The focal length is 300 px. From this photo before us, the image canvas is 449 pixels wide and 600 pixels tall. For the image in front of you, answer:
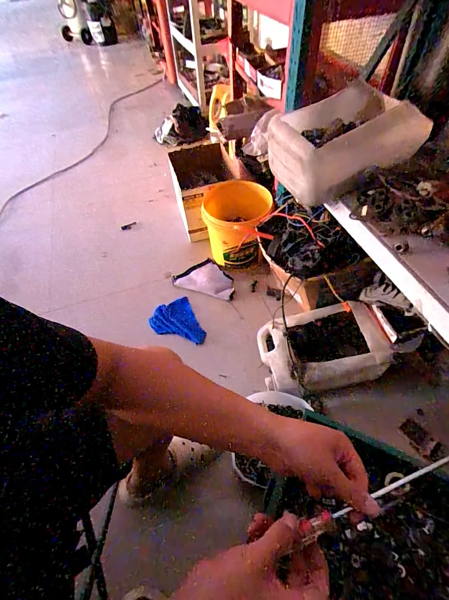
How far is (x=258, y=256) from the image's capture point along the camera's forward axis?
1.140 metres

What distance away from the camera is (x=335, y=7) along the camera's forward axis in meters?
0.741

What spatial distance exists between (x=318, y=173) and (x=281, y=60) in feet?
2.332

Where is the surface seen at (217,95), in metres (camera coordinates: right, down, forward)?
(-0.042, -1.161, 1.718)

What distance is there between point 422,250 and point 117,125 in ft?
6.612

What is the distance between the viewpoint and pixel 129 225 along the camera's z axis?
1.436 metres

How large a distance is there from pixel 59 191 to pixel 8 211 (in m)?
0.272

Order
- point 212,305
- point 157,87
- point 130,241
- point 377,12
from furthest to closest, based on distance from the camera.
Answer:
point 157,87, point 130,241, point 212,305, point 377,12

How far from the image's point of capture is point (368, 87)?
706mm

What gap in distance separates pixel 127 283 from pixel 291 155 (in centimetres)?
80.2

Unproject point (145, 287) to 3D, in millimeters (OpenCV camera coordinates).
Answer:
(-315, -48, 1197)

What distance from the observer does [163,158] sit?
171.6 centimetres

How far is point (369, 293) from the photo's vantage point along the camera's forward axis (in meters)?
0.801

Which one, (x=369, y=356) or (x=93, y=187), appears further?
(x=93, y=187)

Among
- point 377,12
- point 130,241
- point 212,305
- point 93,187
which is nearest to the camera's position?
point 377,12

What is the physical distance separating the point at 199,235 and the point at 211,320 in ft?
1.344

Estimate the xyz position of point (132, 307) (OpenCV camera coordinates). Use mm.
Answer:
(-351, 30, 1150)

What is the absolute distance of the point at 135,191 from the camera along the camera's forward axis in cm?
157.9

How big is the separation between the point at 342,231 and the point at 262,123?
0.562 metres

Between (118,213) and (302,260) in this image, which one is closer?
(302,260)

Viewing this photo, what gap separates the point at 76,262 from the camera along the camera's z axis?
1.346m

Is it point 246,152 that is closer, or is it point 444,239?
point 444,239

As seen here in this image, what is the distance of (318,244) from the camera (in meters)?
0.854
